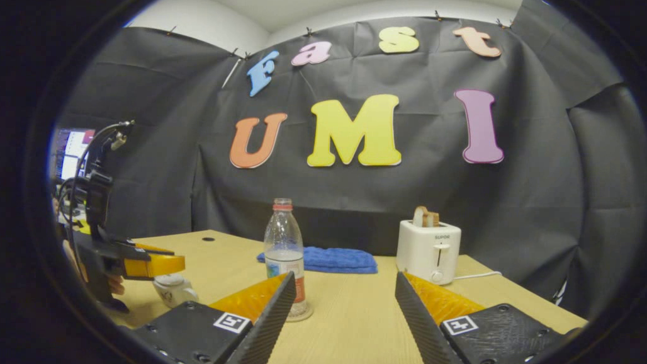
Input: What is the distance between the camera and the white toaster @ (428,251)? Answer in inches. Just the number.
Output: 14.9
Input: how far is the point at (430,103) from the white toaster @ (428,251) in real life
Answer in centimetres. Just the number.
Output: 57.2
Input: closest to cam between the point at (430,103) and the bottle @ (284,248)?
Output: bottle @ (284,248)
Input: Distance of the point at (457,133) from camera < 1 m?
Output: Yes
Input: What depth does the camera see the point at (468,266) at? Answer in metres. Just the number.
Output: 0.446
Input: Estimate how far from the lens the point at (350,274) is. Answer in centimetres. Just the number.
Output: 50.8
